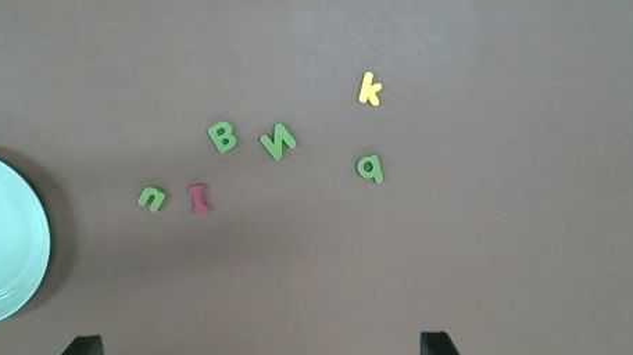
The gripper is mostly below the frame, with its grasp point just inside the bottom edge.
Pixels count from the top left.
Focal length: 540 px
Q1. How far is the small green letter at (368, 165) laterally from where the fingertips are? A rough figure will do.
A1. Should be 0.09 meters to the right.

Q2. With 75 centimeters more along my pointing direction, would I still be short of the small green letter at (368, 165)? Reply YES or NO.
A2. NO

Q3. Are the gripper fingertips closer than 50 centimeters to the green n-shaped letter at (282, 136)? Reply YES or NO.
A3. YES

